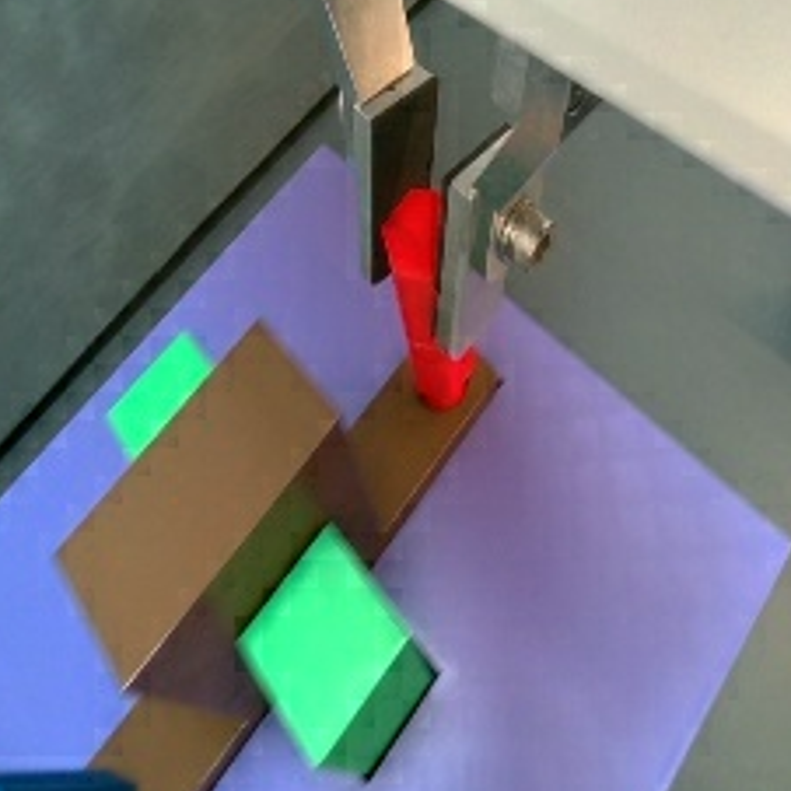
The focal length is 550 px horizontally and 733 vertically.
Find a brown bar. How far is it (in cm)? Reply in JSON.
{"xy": [173, 754], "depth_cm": 16.5}
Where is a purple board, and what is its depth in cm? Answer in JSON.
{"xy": [582, 589], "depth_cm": 17.6}
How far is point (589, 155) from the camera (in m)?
0.31
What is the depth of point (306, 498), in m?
0.13
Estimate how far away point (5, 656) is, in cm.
19.8
